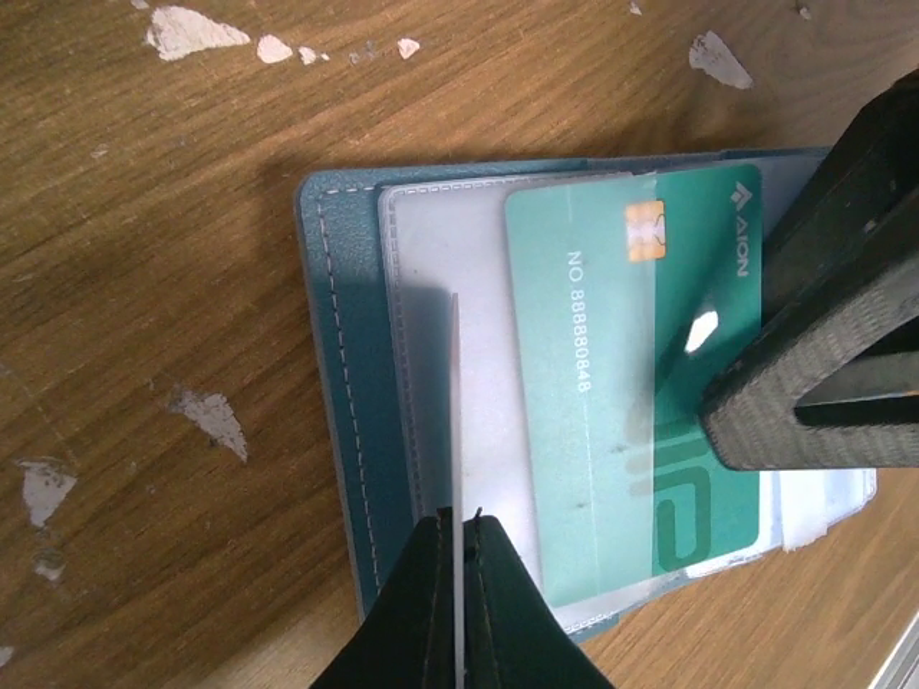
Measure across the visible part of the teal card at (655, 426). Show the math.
True size ≈ 8.5 cm
Edge pixels: (630, 177), (670, 571)
Size in the image = sqrt((670 - 630)^2 + (571 - 177)^2) = 396 px
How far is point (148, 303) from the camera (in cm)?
8.4
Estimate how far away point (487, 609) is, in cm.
6.3
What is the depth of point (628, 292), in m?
0.109
